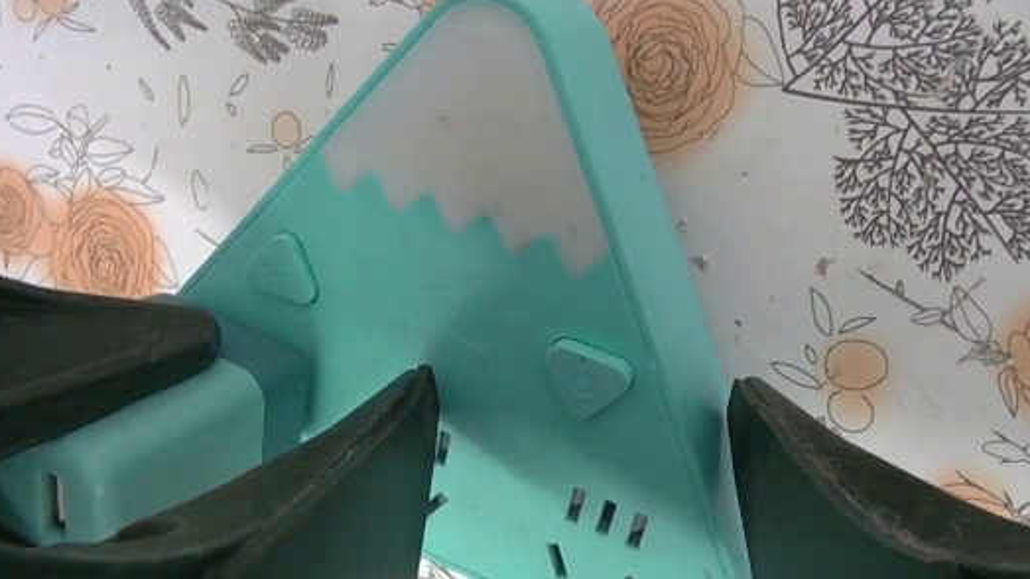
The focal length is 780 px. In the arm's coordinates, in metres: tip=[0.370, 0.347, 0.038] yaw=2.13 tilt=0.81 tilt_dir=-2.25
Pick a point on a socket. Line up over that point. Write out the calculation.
Socket: pixel (613, 276)
Spot straight below the gripper: (587, 391)
Error right in the image ≈ 0.010 m
Error up in the image ≈ 0.024 m
Image right, in the arm's axes = (cos(yaw), sin(yaw)) = (cos(2.13), sin(2.13)) = (-0.531, 0.848)
Image up, in the arm's axes = (-sin(yaw), cos(yaw)) = (-0.848, -0.531)
Move = error right × image right + error up × image up = 0.010 × (-0.531, 0.848) + 0.024 × (-0.848, -0.531) = (-0.026, -0.004) m
New position = tip + move = (0.370, 0.347) + (-0.026, -0.004) = (0.344, 0.343) m
Length of the move = √((-0.026)² + (-0.004)²) = 0.026 m
Lined up before the move (within 0.02 m)? 0.026 ≥ 0.02, so no
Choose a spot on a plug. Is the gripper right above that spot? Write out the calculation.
Plug: pixel (130, 453)
Spot straight below the gripper: (587, 391)
Error right in the image ≈ -0.056 m
Error up in the image ≈ -0.003 m
Image right, in the arm's axes = (cos(yaw), sin(yaw)) = (cos(2.13), sin(2.13)) = (-0.531, 0.848)
Image up, in the arm's axes = (-sin(yaw), cos(yaw)) = (-0.848, -0.531)
Move = error right × image right + error up × image up = -0.056 × (-0.531, 0.848) + (-0.003) × (-0.848, -0.531) = (0.032, -0.046) m
New position = tip + move = (0.370, 0.347) + (0.032, -0.046) = (0.402, 0.301) m
Length of the move = √(0.032² + (-0.046)²) = 0.056 m
Lined up (within 0.02 m)? 0.056 ≥ 0.02, so no
